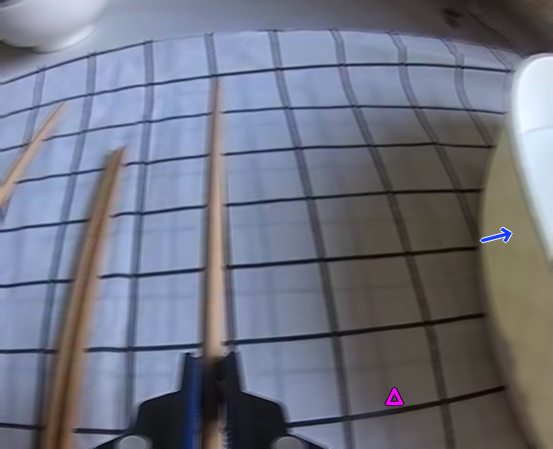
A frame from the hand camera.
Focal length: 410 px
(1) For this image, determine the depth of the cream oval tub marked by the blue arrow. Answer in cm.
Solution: 14.6
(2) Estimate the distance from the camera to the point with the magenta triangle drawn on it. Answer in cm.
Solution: 16.4
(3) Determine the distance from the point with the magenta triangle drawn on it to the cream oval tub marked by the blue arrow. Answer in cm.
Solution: 8.5
